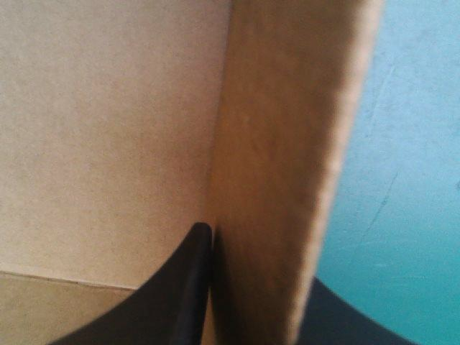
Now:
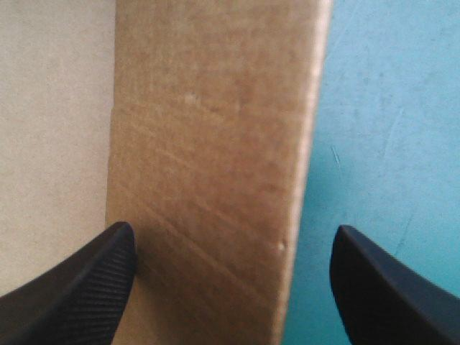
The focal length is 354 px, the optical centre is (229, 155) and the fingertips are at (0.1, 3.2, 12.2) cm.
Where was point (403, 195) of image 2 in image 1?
[388, 154]
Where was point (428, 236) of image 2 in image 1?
[410, 195]
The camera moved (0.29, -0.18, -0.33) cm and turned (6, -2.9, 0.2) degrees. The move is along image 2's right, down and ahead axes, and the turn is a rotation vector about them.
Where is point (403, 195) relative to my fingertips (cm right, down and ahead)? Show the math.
Same point in image 1: (388, 154)
Lens distortion: small
With the camera's turn undone = (388, 154) rotated by (-6, 2.9, -0.2) degrees = (411, 191)
Shift in x = 411 − 403 = 8 px, too small to triangulate
Depth by eye ≈ 17.3 cm
Right of the camera = (x − centre x) × depth / focal length = (403 − 229) × 17.3 / 354 = 8.5 cm
Down from the camera = (y − centre y) × depth / focal length = (195 − 155) × 17.3 / 354 = 2.0 cm
From the fingertips = (right, down, depth) − fingertips = (8.5, 2.0, 17.3) − (0.1, 3.2, 12.2) = (8.4, -1.2, 5.1) cm
Between the fingers? no
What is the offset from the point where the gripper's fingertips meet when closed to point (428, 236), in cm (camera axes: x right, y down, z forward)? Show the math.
Same point in image 1: (410, 195)
Lens distortion: small
With the camera's turn undone = (410, 195) rotated by (-6, 2.9, -0.2) degrees = (437, 234)
Shift in x = 437 − 428 = 9 px, too small to triangulate
Depth by eye ≈ 17.5 cm
Right of the camera = (x − centre x) × depth / focal length = (428 − 229) × 17.5 / 354 = 9.8 cm
Down from the camera = (y − centre y) × depth / focal length = (236 − 155) × 17.5 / 354 = 4.0 cm
From the fingertips = (right, down, depth) − fingertips = (9.8, 4.0, 17.5) − (0.1, 3.2, 12.2) = (9.7, 0.8, 5.3) cm
Between the fingers? no
